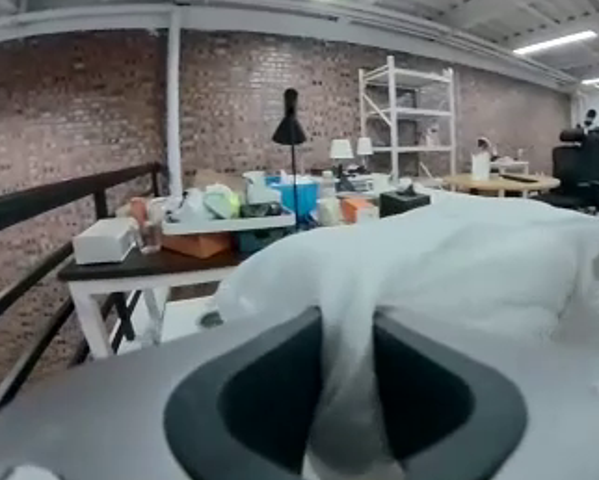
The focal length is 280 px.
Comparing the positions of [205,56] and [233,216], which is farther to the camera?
[205,56]

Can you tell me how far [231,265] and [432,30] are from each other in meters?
3.76

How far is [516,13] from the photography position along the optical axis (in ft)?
7.98

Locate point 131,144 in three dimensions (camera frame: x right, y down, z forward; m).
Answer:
(-1.683, -0.865, 2.476)

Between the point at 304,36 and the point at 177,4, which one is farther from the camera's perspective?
the point at 304,36

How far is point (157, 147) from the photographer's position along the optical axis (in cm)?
256.1

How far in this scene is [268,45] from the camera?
2555 mm

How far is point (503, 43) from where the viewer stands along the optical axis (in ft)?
11.11

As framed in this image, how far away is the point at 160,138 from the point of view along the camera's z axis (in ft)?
8.35

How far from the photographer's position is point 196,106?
2543 millimetres

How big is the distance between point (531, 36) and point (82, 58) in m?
6.27

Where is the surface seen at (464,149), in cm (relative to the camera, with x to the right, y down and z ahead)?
(250.4, -128.4, 368.9)

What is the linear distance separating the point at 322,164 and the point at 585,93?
20.107 ft

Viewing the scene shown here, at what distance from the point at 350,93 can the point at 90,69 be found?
9.403 ft

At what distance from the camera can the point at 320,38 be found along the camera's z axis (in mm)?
2653

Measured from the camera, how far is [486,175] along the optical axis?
1978 millimetres

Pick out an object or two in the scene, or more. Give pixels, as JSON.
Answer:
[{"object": "cloth", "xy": [348, 343]}]

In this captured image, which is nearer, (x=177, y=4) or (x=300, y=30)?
(x=177, y=4)
